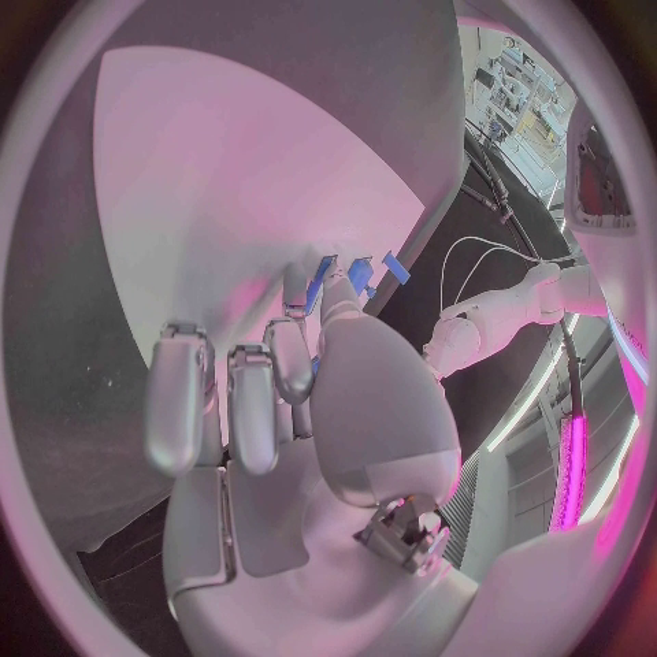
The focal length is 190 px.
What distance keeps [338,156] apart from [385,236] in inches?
6.04

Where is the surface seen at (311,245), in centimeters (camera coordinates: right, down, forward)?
(-0.8, -4.6, 12.5)

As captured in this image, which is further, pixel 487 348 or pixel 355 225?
pixel 487 348

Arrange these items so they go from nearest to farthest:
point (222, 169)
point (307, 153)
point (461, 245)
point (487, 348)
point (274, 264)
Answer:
1. point (222, 169)
2. point (307, 153)
3. point (274, 264)
4. point (487, 348)
5. point (461, 245)

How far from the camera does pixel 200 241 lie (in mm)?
65

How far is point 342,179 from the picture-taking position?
103 mm

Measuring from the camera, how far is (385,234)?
21.8 cm

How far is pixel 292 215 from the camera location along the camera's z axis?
0.095 meters

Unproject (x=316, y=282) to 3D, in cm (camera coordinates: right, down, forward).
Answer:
(-0.4, -2.8, 13.8)

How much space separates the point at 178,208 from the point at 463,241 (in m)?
0.839

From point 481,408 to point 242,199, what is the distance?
1.236 m

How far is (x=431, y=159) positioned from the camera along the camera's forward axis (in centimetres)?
17.9

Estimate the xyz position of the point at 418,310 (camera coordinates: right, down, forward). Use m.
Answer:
(0.429, -0.064, 0.760)

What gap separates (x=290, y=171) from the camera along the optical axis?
76 mm

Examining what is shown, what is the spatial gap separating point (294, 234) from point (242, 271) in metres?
0.036

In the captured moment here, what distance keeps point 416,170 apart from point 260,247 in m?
0.197

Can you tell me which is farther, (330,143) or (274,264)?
(274,264)

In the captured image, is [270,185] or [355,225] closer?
[270,185]

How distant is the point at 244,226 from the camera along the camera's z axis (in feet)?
0.253

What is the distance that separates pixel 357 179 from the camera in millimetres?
114

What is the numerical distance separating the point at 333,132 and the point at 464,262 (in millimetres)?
781

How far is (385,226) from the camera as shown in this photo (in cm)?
20.2

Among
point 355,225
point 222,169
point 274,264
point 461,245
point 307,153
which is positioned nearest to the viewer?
point 222,169
